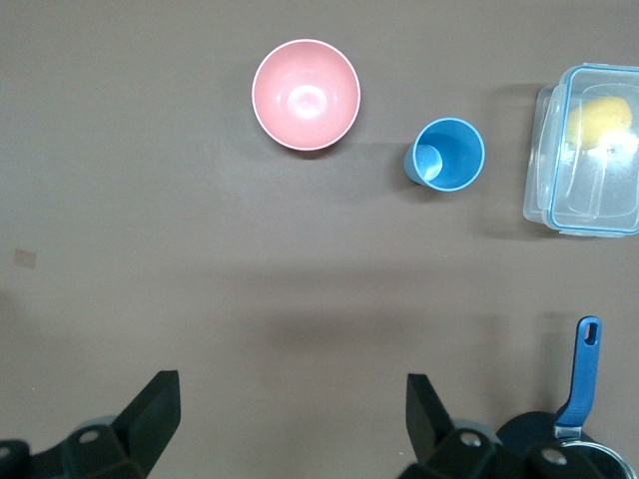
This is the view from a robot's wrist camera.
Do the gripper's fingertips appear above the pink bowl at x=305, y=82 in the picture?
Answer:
No.
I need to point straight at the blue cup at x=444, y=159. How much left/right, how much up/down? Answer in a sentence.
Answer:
Shift 18.3 cm right and 12.9 cm up.
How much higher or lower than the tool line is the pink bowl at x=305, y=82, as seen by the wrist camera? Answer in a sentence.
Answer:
Move 23.0 cm up.
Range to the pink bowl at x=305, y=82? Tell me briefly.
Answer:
Roughly 51.5 cm.
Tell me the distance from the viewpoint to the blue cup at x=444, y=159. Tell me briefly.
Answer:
Depth: 53.1 cm.
